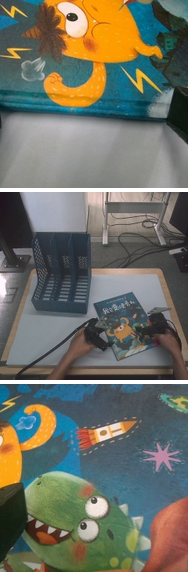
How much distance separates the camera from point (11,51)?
3.6 inches.

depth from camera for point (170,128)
3.8 inches.

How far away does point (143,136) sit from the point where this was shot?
3.8 inches.

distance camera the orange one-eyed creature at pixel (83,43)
4.0 inches.

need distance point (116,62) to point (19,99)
2.2 inches.

